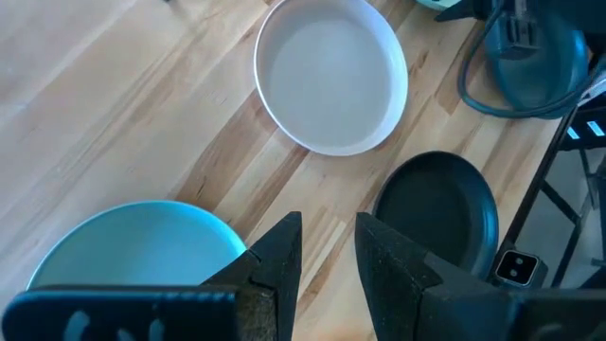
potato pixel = Not visible.
